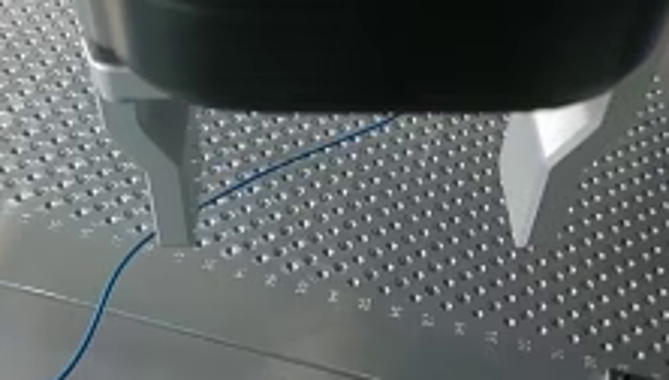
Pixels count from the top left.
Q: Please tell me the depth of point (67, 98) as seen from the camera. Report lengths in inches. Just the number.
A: 25.8
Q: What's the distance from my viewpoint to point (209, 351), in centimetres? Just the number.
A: 51.7
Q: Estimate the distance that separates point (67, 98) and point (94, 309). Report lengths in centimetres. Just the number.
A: 19.7
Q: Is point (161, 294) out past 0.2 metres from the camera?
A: yes
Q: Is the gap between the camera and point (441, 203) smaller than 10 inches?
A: no
